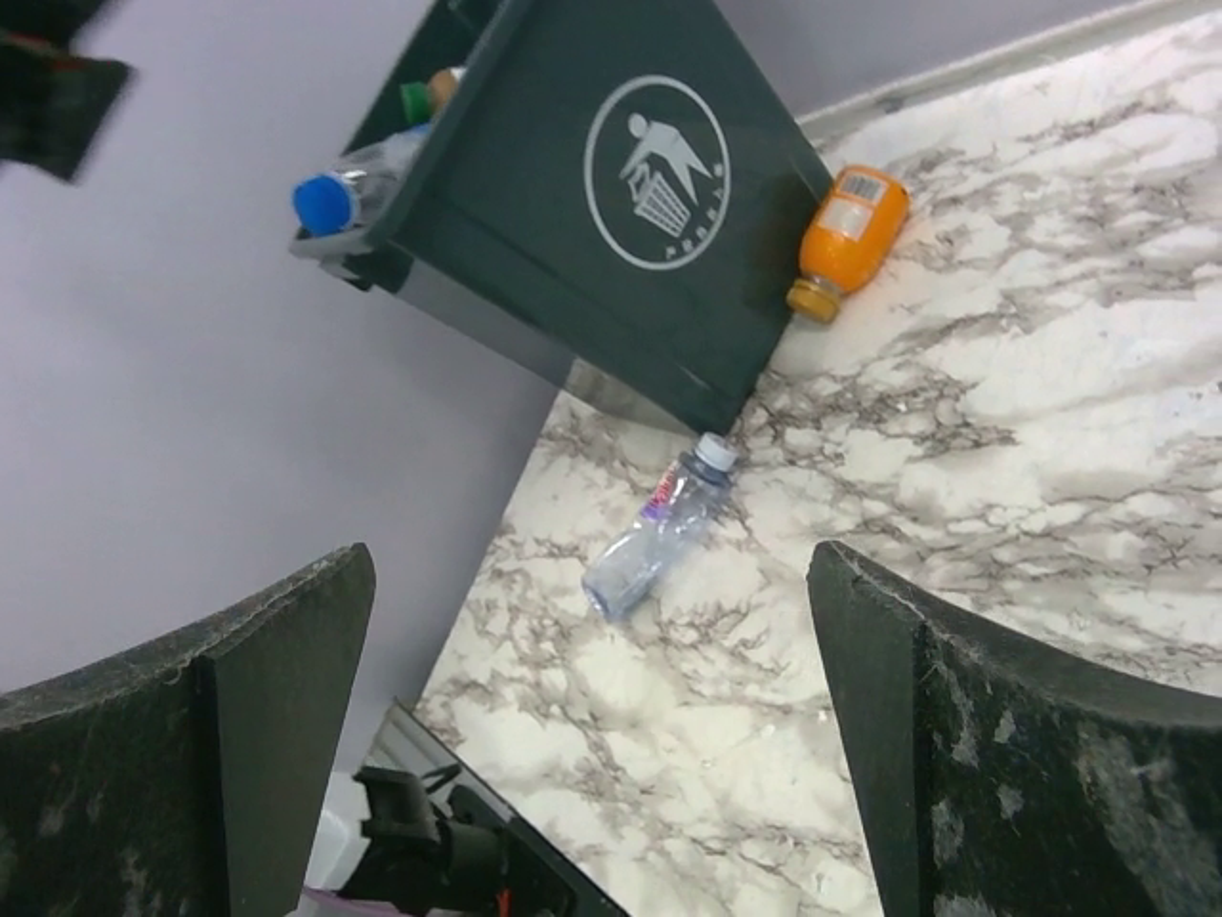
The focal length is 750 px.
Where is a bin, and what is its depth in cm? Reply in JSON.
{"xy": [617, 180], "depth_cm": 51.4}
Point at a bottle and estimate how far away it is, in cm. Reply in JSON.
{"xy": [694, 488], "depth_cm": 62.3}
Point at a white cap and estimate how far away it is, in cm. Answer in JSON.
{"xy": [715, 449], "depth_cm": 60.1}
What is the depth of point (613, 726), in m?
0.602
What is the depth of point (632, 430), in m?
0.759
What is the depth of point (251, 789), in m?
0.101
